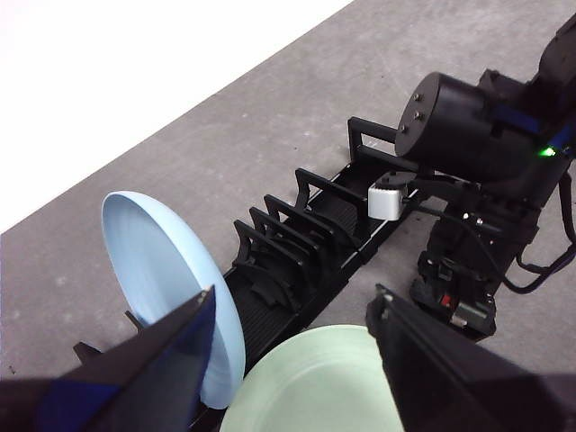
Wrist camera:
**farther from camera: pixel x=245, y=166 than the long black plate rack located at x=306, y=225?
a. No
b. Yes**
b.

